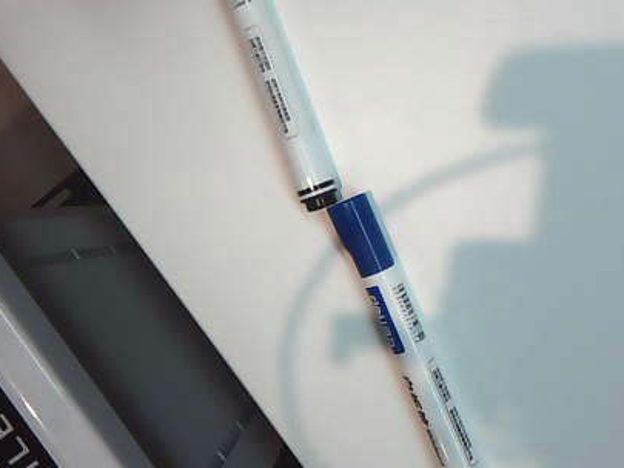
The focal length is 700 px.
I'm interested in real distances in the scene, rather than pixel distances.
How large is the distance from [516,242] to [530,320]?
0.104ft

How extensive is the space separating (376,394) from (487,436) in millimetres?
48

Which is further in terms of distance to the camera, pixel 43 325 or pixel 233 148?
pixel 43 325

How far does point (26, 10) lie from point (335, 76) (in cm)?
13.5

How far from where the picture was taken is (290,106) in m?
0.266

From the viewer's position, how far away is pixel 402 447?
11.50 inches

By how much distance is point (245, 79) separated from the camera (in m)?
0.283

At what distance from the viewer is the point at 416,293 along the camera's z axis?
11.04 inches

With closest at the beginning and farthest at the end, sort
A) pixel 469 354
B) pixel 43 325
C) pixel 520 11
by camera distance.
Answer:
pixel 520 11
pixel 469 354
pixel 43 325

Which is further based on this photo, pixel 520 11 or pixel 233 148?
pixel 233 148

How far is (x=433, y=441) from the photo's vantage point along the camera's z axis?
11.00 inches

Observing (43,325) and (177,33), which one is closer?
(177,33)

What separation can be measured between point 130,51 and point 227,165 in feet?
0.202

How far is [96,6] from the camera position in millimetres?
294

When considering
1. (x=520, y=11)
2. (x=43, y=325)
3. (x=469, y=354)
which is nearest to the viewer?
(x=520, y=11)

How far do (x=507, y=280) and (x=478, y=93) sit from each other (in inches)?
2.89

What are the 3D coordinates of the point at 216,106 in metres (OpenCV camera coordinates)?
(-0.039, -0.052, 0.287)

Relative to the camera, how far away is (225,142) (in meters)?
0.289

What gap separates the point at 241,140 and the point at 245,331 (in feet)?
0.265

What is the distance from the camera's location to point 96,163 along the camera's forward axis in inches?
11.97

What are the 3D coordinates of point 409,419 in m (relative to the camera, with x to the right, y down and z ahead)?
(0.040, 0.077, 0.289)

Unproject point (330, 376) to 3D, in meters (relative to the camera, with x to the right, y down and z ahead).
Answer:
(0.008, 0.060, 0.295)

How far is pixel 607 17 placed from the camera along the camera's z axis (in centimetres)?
24.8
